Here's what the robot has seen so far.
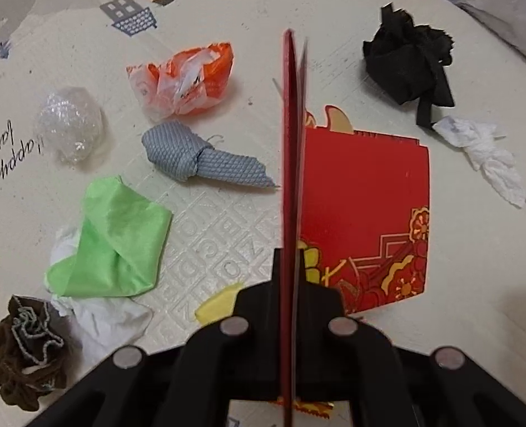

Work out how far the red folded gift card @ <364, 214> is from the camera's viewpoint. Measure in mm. About 152mm from the camera.
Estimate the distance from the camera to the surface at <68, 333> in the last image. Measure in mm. Maybe 250mm.
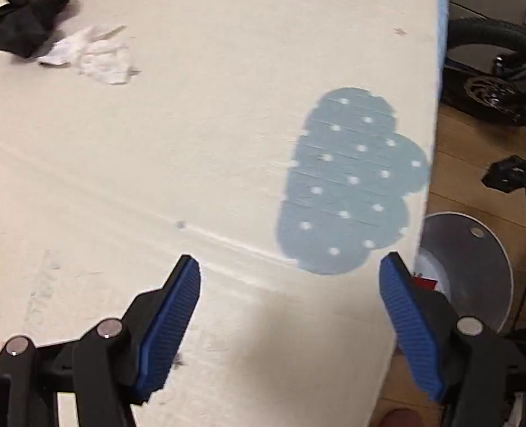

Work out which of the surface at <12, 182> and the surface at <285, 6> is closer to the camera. That's the surface at <12, 182>.
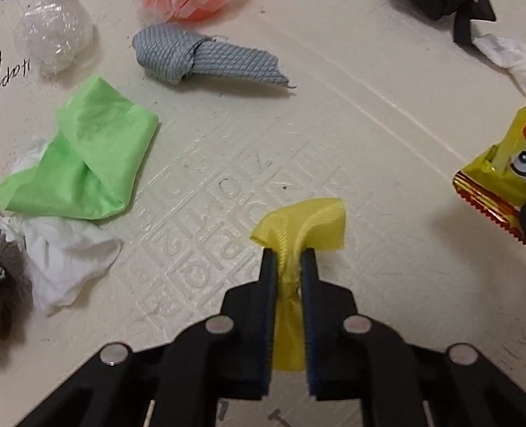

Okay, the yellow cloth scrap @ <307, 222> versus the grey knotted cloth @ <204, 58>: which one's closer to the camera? Closer: the yellow cloth scrap
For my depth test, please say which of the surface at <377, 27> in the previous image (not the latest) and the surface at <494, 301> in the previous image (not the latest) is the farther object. Looks like the surface at <494, 301> in the previous image (not the latest).
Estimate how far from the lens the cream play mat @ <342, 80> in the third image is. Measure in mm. Estimated at 225mm.
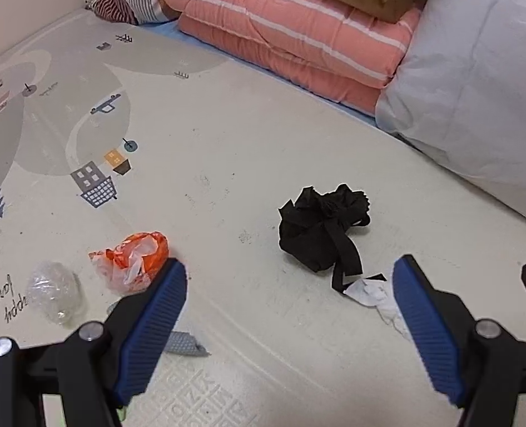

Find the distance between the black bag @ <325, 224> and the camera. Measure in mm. Close to 375mm.
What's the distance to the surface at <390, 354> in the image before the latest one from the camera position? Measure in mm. I'd say 65mm.
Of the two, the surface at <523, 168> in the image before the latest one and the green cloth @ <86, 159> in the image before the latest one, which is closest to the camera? The surface at <523, 168> in the image before the latest one is closest.
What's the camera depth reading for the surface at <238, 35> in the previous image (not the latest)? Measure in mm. About 244mm from the camera.
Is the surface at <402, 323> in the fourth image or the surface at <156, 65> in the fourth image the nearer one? The surface at <402, 323> in the fourth image.
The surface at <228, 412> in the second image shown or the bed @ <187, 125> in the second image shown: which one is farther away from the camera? My answer is the bed @ <187, 125> in the second image shown.
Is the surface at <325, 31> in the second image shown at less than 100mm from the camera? no
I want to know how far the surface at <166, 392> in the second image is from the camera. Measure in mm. 213mm.
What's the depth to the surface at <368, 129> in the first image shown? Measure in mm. Somewhere near 316mm.
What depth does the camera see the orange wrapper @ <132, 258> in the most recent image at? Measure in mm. Around 370mm.
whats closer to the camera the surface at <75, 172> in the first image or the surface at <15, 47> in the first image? Pretty sure it's the surface at <75, 172> in the first image.
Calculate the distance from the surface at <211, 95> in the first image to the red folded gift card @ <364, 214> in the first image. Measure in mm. roughly 196mm
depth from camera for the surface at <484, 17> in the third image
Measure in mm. It's roughly 206mm from the lens.
